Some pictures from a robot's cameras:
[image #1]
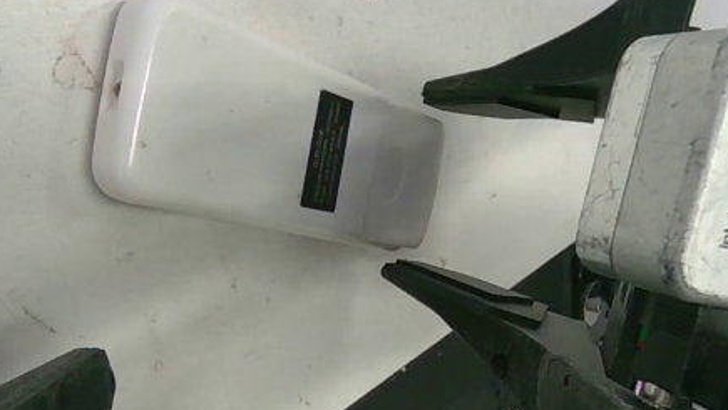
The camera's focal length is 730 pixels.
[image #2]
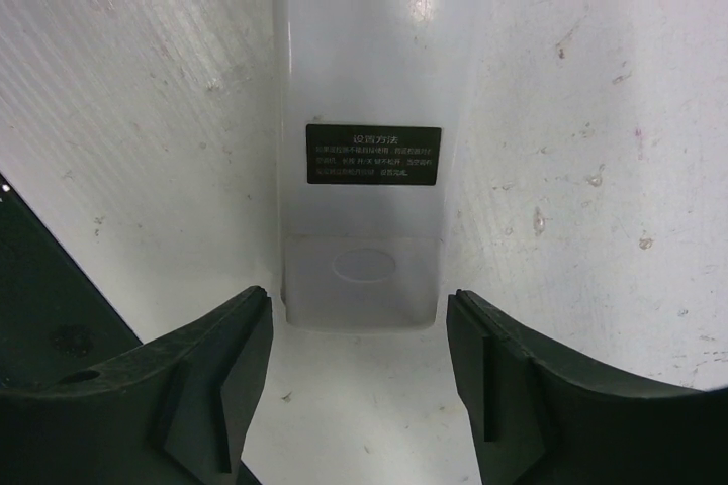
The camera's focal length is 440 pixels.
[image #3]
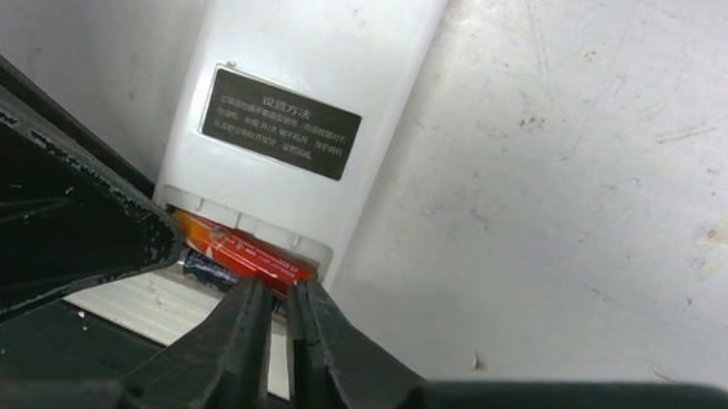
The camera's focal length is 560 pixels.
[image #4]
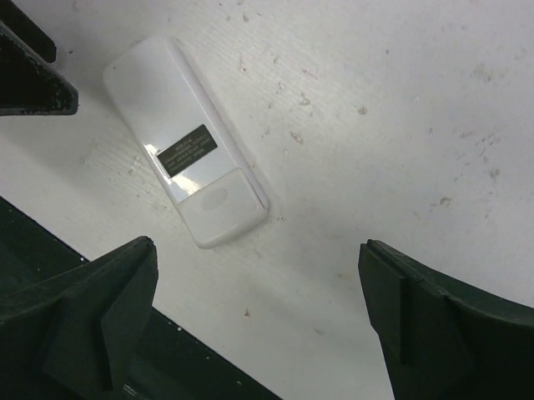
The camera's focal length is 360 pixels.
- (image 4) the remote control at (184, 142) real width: 0.053 meters
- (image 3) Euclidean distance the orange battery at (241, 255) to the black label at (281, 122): 0.038 meters
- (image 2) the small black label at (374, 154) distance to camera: 0.122 meters
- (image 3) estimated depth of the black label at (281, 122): 0.138 meters
